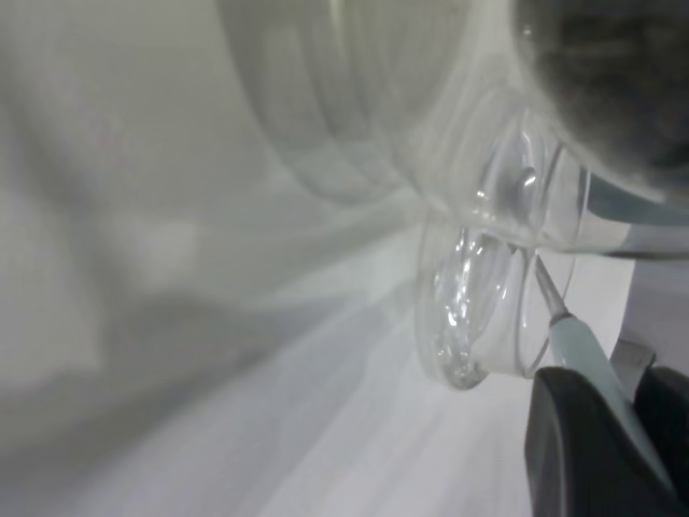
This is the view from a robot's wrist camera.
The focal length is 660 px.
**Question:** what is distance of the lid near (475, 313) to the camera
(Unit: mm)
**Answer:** 229 millimetres

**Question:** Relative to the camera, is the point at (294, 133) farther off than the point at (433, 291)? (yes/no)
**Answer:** no

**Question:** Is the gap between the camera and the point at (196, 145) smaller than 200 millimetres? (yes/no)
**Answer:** yes

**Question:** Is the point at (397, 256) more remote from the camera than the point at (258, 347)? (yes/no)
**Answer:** yes

